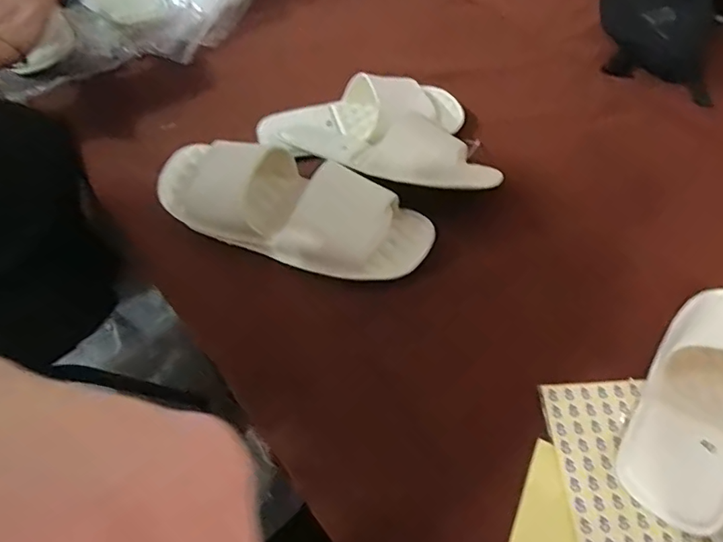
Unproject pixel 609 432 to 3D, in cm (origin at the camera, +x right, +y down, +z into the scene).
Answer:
(19.5, 12.7, 38.8)

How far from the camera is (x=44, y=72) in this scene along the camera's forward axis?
26.82 inches

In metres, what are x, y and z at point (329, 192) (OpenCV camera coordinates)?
(-0.027, -0.070, 0.466)

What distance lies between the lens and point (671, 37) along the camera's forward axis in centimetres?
64.7

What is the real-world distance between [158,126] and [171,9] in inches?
8.21

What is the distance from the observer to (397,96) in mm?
567

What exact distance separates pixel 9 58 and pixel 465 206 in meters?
0.570

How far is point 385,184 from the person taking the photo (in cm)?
49.7

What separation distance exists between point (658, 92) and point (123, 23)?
0.691 metres

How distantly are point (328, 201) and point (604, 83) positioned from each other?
1.449ft

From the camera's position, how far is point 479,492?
374mm

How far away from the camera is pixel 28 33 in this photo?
606 mm

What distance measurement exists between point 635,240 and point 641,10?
0.352 m

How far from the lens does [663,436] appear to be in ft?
1.226

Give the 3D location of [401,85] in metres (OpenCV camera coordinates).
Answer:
(0.046, -0.213, 0.588)

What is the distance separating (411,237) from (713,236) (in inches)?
13.37

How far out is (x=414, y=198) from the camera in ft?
1.661

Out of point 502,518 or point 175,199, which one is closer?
point 502,518

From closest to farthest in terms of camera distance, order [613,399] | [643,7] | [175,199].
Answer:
[613,399], [175,199], [643,7]

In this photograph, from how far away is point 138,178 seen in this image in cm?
62.0

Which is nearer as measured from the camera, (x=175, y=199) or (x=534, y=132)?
(x=175, y=199)

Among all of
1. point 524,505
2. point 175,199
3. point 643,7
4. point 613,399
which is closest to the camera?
point 524,505

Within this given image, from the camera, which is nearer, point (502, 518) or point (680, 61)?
point (502, 518)
